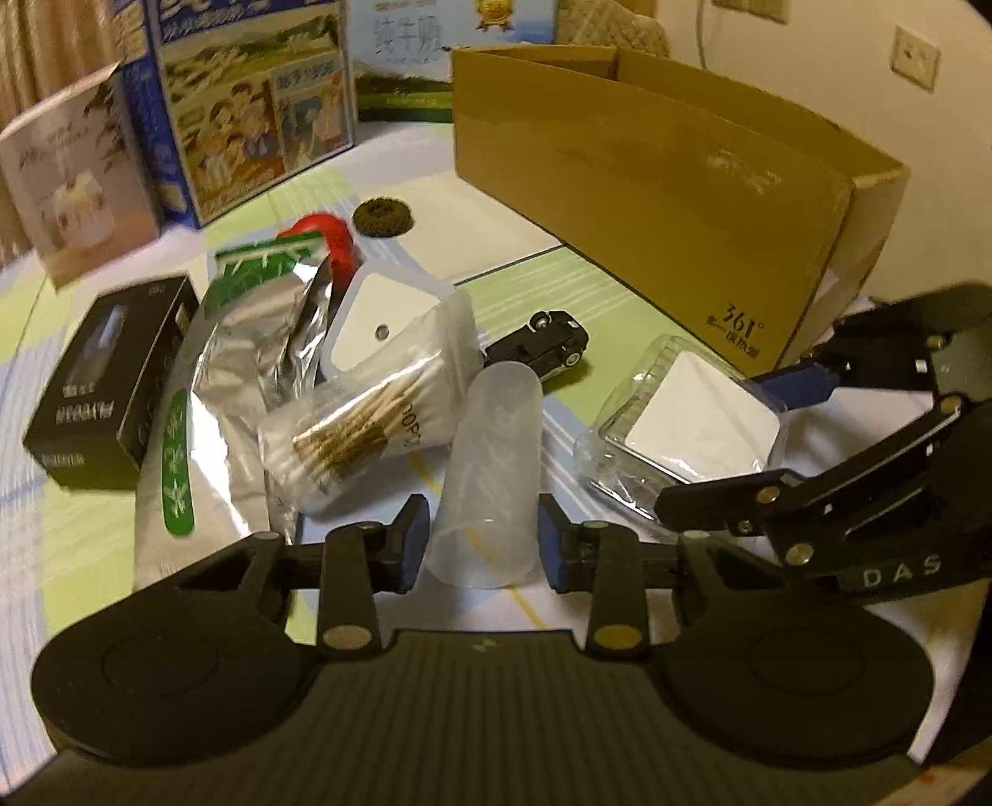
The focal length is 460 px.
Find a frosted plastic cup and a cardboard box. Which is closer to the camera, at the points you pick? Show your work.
Frosted plastic cup: pixel (483, 535), depth ≈ 13.4 cm
Cardboard box: pixel (728, 203), depth ≈ 19.1 cm
Comparison: 13.4 < 19.1
Closer: frosted plastic cup
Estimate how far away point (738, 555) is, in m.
0.079
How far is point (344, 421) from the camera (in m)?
0.155
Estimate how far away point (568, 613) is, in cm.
15.4
